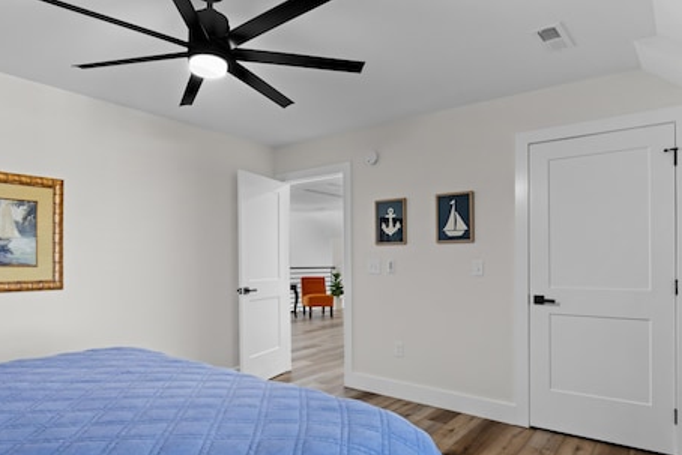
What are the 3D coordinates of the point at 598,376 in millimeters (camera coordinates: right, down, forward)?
(1668, 982, 3101)

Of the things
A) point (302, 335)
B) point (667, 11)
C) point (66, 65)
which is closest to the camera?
point (667, 11)

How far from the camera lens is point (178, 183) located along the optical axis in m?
3.83

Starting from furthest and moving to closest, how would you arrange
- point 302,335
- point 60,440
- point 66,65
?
point 302,335, point 66,65, point 60,440

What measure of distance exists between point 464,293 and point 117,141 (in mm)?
2920

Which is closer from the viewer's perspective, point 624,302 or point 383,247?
point 624,302

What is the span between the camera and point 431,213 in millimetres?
3826

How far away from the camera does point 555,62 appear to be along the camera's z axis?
2959 millimetres

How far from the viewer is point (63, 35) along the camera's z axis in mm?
2364

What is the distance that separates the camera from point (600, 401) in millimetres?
3074

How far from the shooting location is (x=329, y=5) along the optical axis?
7.25ft

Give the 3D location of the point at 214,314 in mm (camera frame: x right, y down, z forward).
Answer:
(-1163, 796, 4021)

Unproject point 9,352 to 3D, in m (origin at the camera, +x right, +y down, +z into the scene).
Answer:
(-2.13, 0.80, 2.70)

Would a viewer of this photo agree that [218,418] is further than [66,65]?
No

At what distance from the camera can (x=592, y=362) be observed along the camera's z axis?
10.3 feet

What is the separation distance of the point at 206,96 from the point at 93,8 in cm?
120

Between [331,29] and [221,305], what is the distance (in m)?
2.63

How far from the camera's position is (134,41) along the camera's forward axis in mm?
2463

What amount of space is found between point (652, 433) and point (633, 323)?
67 centimetres

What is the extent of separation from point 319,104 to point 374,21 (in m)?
1.24

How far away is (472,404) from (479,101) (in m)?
2.29

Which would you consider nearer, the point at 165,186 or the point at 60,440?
the point at 60,440

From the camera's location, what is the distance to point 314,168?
4522 mm
